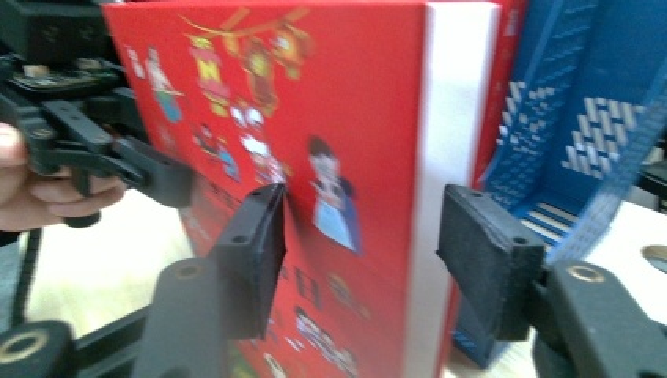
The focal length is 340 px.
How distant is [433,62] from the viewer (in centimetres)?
7.7

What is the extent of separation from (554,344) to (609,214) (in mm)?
355

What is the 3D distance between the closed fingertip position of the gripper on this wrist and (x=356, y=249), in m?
0.015

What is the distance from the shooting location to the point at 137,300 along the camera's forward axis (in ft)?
1.100

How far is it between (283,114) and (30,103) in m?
0.149

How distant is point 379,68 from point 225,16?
0.209ft

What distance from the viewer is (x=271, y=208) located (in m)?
0.087

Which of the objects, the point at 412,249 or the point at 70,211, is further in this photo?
the point at 70,211

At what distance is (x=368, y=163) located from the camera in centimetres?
9.6

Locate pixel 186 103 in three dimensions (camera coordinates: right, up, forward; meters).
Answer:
(-0.068, 0.040, 0.159)

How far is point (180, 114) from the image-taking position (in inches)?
6.61

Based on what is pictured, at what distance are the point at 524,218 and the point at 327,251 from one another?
13.99 inches

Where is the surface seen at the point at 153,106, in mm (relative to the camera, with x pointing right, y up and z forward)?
(-99, 45, 188)

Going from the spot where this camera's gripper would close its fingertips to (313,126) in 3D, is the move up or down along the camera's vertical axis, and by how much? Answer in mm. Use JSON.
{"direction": "up", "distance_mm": 26}

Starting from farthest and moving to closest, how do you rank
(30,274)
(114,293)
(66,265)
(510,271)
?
(66,265) > (114,293) > (30,274) > (510,271)

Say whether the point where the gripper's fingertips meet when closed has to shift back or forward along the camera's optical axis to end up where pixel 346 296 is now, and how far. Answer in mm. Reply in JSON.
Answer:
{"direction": "forward", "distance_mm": 19}

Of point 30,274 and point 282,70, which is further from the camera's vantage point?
point 30,274

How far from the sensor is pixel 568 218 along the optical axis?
0.397 meters

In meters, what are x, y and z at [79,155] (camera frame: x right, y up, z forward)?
(-0.119, 0.016, 0.159)

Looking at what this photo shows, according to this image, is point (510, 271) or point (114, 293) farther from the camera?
point (114, 293)

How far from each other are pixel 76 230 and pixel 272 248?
1.545ft

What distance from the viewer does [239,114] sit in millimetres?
131

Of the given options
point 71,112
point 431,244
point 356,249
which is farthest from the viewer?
point 71,112

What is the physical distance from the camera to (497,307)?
0.072 m

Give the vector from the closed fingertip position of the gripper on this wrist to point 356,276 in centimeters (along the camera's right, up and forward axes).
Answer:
(0.0, -2.5, 1.0)

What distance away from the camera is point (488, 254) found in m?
0.073

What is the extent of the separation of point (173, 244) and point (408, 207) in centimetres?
37.5
